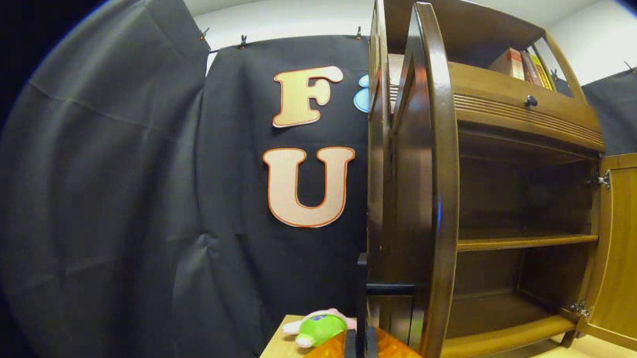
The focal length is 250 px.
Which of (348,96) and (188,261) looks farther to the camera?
(348,96)

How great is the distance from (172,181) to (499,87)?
92.6cm

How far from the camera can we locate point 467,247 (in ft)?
1.104

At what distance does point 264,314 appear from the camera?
89.8cm

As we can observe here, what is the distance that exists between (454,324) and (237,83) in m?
1.304

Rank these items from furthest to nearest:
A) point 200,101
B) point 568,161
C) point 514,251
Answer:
1. point 200,101
2. point 514,251
3. point 568,161

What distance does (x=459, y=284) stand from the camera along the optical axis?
658mm

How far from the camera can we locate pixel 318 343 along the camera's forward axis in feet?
1.712

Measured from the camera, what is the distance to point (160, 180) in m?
0.679

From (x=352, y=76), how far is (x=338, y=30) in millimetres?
437

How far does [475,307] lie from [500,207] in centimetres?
37.6

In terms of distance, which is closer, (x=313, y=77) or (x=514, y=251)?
(x=514, y=251)

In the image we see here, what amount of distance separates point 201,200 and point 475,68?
924mm

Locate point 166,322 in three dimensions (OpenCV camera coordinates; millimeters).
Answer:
(-497, 456, 539)

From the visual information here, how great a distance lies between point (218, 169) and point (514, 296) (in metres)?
1.218

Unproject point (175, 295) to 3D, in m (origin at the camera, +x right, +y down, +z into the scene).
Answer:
(-0.478, 0.384, 0.619)

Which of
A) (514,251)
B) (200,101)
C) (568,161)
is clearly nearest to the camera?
(568,161)

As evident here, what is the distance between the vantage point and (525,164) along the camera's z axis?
60.6cm

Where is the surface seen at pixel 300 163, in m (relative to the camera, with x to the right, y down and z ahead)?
(-0.068, -0.066, 0.914)

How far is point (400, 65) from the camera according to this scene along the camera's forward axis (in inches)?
15.38

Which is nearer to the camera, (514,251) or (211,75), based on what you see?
(514,251)

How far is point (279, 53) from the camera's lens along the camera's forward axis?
1.065m

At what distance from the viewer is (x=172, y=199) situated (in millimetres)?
724
